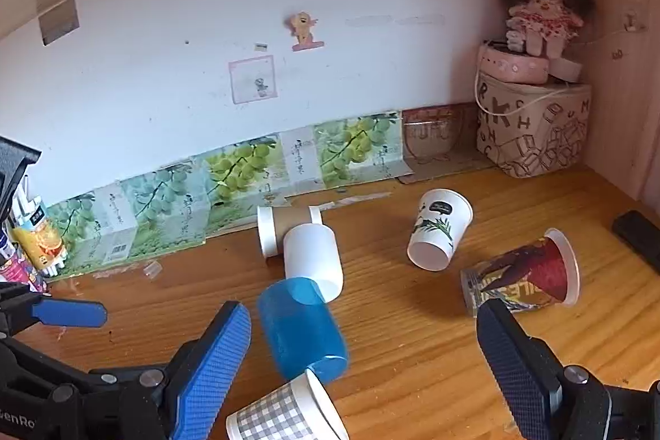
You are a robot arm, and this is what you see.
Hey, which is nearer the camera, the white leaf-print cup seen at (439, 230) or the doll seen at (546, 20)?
The white leaf-print cup.

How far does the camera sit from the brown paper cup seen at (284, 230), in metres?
0.435 m.

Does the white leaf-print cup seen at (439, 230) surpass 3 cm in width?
Yep.

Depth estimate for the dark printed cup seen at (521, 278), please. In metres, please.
0.316 m.

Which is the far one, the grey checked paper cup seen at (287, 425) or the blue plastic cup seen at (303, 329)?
The blue plastic cup.

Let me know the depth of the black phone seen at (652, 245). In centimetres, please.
38.7 cm.

